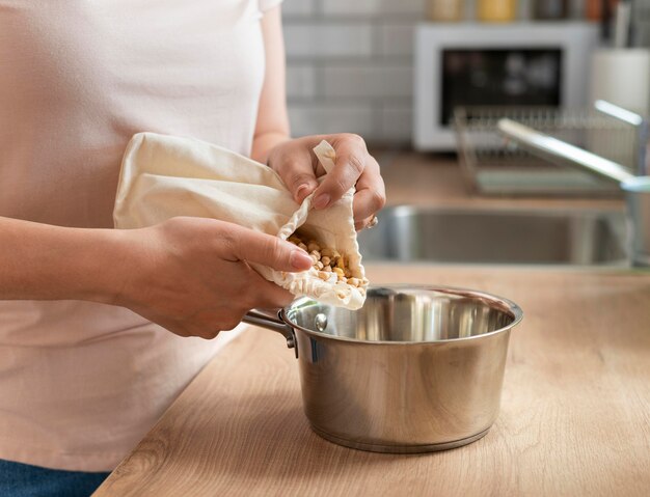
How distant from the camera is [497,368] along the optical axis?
2.11 feet

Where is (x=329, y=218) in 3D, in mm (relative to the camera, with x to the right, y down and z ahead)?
(3, -22, 665)

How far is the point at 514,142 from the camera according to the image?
1348mm

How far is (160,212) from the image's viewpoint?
0.68 meters

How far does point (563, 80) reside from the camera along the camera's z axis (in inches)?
73.7

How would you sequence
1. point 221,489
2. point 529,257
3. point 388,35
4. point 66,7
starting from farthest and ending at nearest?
point 388,35
point 529,257
point 66,7
point 221,489

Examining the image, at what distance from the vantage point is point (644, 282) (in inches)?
42.6

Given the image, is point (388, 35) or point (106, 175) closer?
point (106, 175)

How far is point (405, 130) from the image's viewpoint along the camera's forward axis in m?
2.17

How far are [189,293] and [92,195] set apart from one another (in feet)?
0.55

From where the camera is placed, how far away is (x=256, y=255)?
588mm

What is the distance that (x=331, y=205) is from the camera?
0.66 metres

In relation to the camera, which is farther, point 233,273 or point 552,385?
point 552,385

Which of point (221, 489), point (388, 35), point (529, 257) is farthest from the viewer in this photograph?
point (388, 35)

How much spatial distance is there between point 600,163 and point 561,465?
0.79m

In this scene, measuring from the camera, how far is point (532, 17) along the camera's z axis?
2.03 meters

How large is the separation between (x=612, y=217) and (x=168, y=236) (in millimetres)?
1024

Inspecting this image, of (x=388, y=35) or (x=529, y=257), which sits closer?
(x=529, y=257)

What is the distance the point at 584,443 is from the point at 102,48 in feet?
1.56

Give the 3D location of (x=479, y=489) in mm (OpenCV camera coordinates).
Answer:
(100, 156, 578)

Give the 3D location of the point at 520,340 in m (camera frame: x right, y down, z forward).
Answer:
(0.19, 0.09, 0.89)

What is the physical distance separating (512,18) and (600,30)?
0.67 ft

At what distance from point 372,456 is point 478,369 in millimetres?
96
